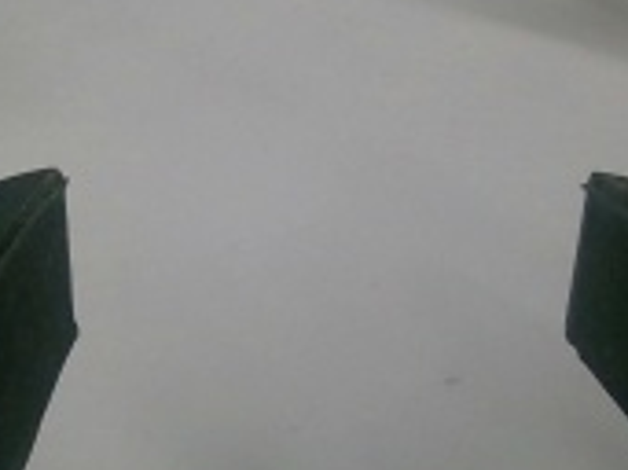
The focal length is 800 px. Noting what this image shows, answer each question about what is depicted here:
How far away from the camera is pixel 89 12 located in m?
0.27

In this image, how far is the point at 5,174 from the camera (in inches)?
8.65

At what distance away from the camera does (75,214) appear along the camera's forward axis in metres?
0.21

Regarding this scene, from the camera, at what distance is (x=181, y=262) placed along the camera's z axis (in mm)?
191

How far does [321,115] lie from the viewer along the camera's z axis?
0.726ft

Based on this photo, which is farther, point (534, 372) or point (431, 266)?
point (431, 266)

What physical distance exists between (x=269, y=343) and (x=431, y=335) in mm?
34

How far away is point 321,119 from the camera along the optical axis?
0.22 meters

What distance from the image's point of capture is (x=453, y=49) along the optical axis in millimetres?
235

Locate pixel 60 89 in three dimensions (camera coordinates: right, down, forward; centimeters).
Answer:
(-8.0, -4.6, 24.5)

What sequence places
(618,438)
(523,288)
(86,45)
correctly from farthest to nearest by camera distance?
(86,45)
(523,288)
(618,438)

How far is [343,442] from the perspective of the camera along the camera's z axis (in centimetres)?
15.6

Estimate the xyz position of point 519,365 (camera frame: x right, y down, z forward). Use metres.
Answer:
(0.040, 0.026, 0.163)

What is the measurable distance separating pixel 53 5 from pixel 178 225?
0.13m

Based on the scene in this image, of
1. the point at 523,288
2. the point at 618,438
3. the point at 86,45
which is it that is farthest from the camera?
the point at 86,45

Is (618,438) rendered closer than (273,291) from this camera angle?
Yes

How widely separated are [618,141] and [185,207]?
0.358ft

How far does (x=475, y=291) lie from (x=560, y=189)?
0.04 metres

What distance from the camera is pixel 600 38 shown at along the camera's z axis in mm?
231

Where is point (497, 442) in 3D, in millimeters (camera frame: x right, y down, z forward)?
(34, 38, 153)

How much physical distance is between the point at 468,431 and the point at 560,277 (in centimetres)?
4.3

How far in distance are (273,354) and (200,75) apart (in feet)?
0.35
